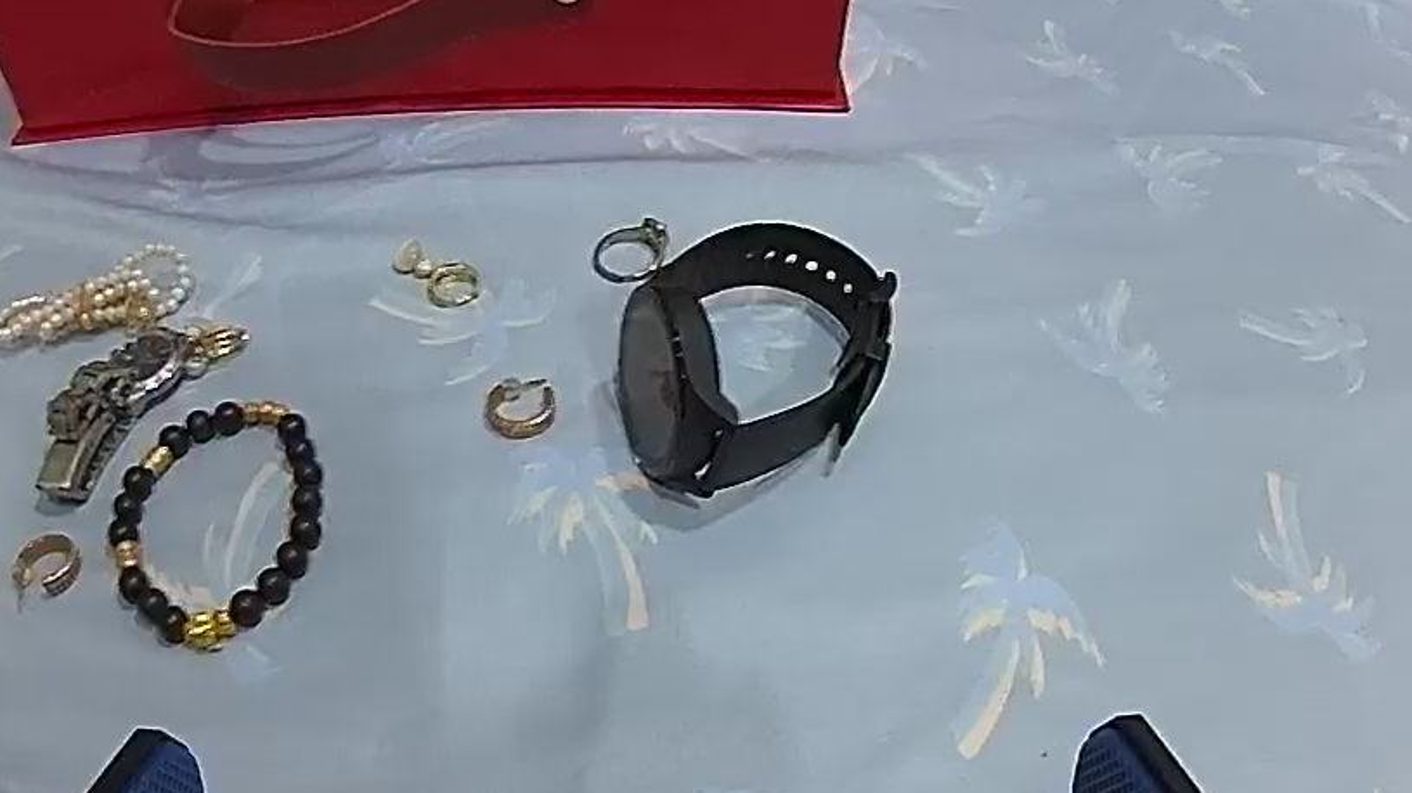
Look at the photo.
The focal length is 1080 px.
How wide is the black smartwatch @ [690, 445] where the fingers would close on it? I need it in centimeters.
Roughly 7.3 centimetres.

